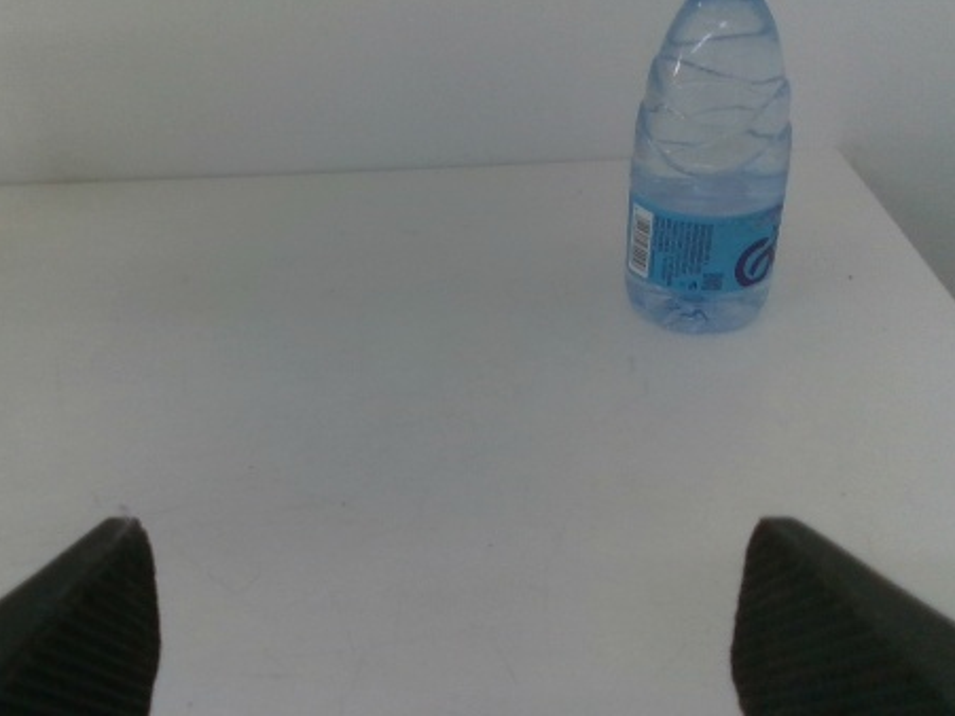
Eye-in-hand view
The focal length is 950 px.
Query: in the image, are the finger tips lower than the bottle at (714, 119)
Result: yes
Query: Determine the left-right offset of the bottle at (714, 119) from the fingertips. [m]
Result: right: 0.123
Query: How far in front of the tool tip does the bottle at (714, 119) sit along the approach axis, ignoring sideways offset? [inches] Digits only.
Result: 11.8
